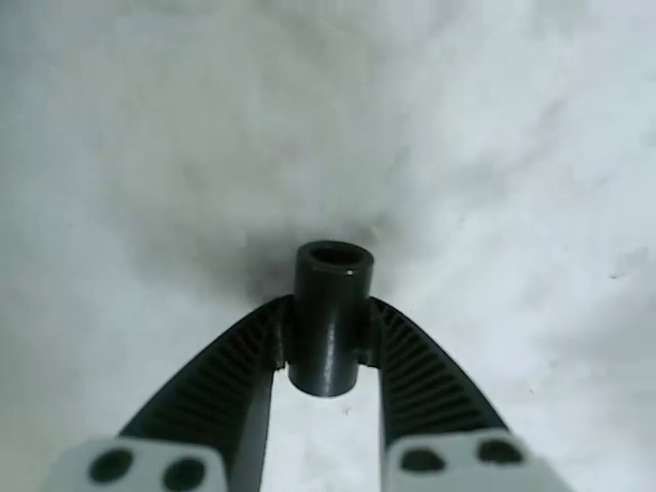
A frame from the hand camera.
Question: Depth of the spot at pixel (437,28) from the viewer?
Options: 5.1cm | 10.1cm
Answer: 10.1cm

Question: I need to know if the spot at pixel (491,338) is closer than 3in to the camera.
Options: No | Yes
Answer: No

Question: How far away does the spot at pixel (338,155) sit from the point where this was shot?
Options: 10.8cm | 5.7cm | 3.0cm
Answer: 10.8cm

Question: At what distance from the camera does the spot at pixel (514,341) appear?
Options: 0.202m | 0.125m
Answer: 0.125m

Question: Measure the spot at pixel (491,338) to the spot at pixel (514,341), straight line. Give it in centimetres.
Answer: 0.6cm

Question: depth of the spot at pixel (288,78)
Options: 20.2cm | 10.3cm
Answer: 10.3cm

